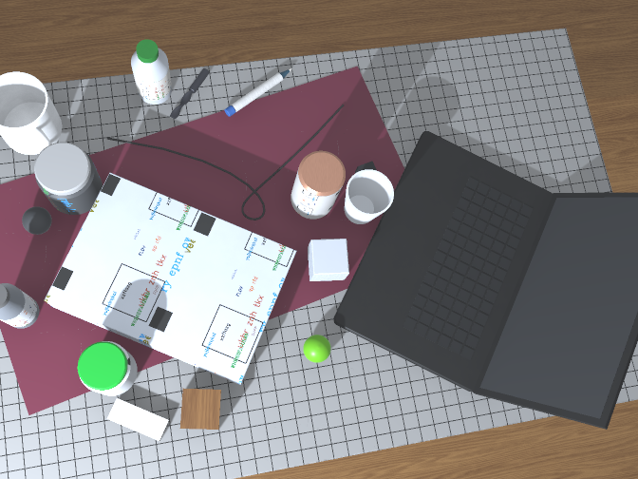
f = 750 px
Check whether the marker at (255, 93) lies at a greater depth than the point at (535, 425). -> No
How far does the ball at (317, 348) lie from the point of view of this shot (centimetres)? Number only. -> 104.5
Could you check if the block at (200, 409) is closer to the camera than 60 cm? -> No
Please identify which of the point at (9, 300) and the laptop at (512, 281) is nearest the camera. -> point at (9, 300)
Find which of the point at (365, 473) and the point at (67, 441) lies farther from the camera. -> point at (365, 473)
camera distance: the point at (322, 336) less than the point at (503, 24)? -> Yes
